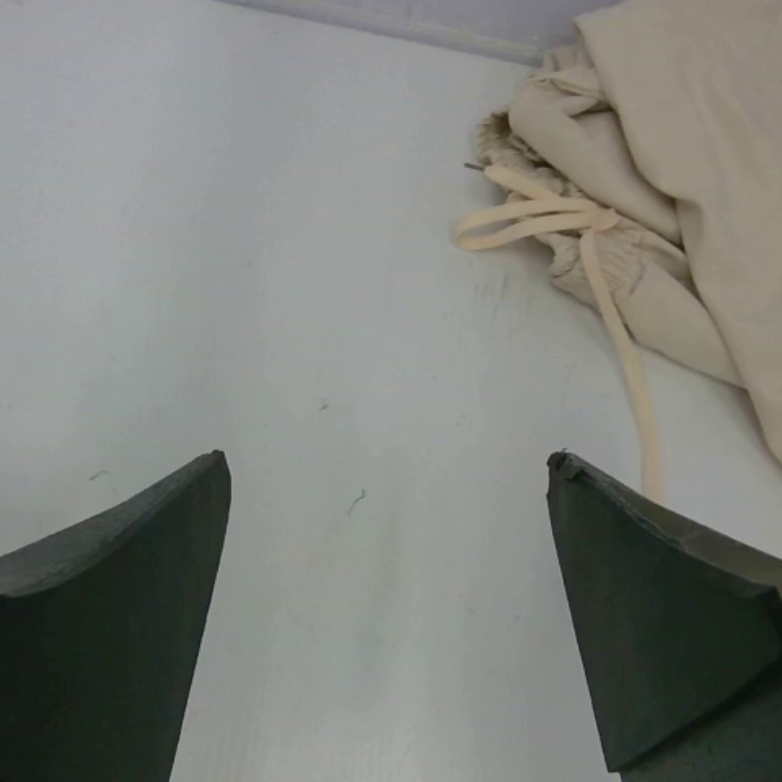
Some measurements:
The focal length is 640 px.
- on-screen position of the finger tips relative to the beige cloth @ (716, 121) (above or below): Below.
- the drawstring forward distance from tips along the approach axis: 28cm.
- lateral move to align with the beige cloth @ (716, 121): Right: 22cm.
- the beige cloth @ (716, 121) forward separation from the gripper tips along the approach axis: 32cm.
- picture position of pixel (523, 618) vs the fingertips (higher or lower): Lower.
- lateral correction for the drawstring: Right: 11cm.
